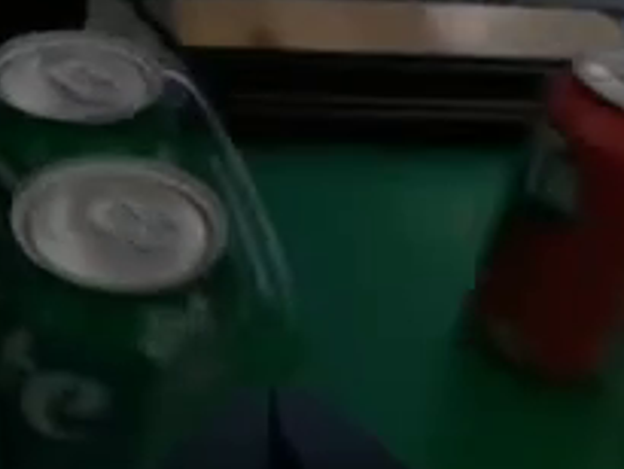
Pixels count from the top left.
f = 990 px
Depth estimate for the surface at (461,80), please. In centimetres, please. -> 60.8 centimetres
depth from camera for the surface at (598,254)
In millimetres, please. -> 379 millimetres
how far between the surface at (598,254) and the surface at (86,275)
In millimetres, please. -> 216 millimetres
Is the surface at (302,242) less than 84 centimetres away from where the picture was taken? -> yes
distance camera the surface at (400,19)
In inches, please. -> 26.6 inches
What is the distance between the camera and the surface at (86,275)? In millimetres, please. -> 227 millimetres
